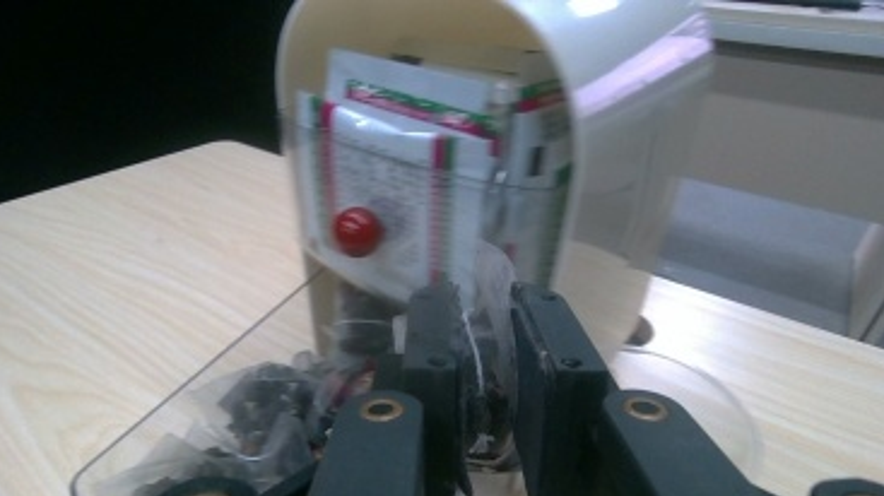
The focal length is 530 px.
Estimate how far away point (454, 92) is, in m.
0.17
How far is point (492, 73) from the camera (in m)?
0.18
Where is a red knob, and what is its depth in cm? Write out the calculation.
Location: (357, 227)
Edges: (333, 232), (381, 232)
Size in pixels = 381 - 333 = 48 px
Real size ≈ 1.6 cm
Depth = focal length × real size / size in pixels = 530 × 1.6 / 48 = 17.7 cm
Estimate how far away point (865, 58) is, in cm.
111.5
